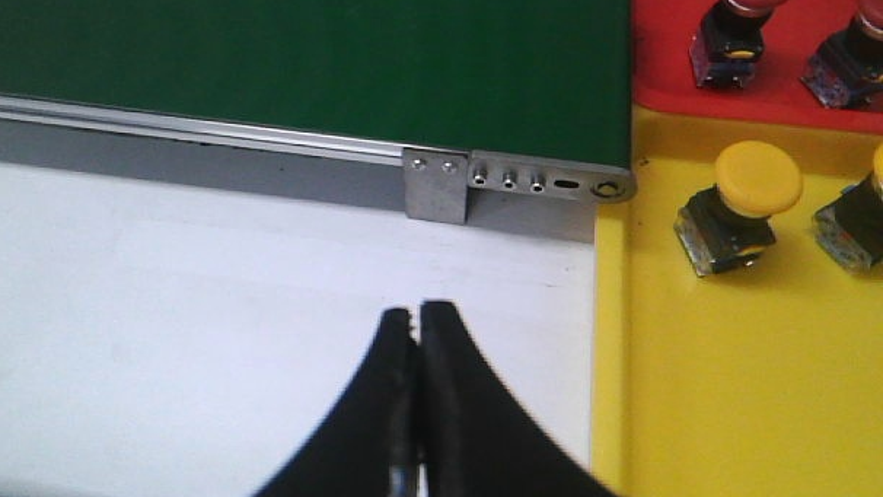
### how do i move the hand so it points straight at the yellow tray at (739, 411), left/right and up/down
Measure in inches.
right: 5.9 inches, down: 6.2 inches

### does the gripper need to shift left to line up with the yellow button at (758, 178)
no

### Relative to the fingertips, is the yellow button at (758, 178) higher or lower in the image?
higher

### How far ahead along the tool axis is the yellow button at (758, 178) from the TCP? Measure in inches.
8.0 inches

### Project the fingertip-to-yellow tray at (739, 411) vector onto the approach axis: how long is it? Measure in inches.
7.2 inches

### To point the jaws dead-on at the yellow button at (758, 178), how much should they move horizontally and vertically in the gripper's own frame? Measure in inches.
right: 5.9 inches, down: 1.9 inches

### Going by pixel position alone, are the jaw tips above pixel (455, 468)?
yes

